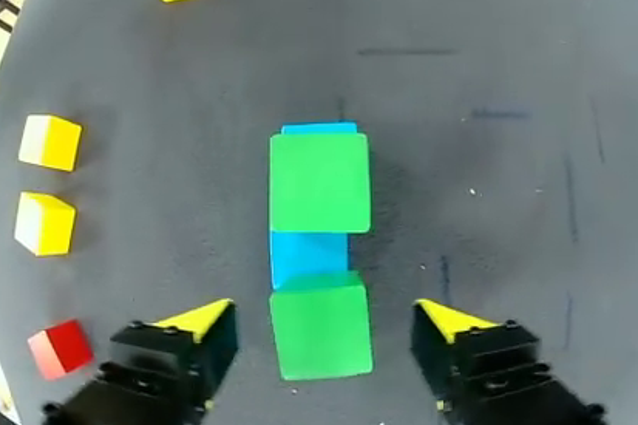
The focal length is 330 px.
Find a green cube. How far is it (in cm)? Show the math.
Pixel: (320, 169)
Endpoints: (271, 183), (369, 183)
Apparent size = 369 - 271 = 98 px
Actual size ≈ 3.0 cm
Depth = focal length × actual size / apparent size = 330 × 3.0 / 98 = 10.1 cm
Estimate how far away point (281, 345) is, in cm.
9.3
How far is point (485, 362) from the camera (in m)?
0.06
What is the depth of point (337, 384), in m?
0.15
